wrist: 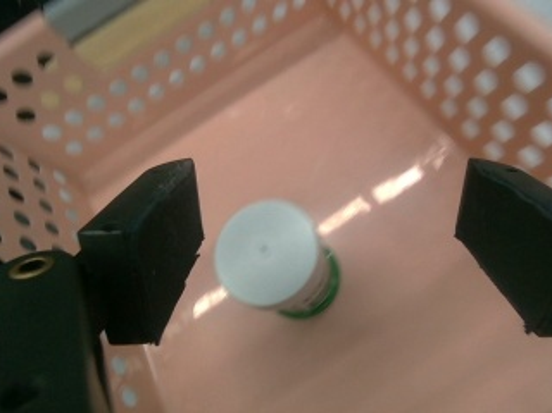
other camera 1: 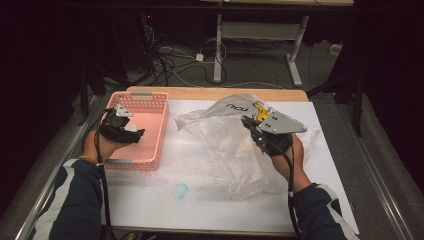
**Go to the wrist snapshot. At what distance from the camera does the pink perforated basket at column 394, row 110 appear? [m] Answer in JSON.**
{"estimate_m": 0.197}

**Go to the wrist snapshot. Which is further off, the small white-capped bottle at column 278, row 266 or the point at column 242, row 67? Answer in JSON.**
{"estimate": "point at column 242, row 67"}

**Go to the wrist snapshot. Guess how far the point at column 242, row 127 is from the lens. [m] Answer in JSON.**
{"estimate_m": 0.226}

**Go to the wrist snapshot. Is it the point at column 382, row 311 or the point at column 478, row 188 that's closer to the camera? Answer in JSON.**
{"estimate": "point at column 478, row 188"}

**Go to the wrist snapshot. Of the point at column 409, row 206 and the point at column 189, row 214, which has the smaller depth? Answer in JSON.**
{"estimate": "point at column 189, row 214"}

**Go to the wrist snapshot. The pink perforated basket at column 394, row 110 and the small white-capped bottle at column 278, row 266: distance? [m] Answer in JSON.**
{"estimate_m": 0.115}

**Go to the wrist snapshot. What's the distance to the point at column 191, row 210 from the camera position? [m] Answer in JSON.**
{"estimate_m": 0.104}

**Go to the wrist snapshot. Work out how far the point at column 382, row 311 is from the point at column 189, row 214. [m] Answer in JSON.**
{"estimate_m": 0.104}

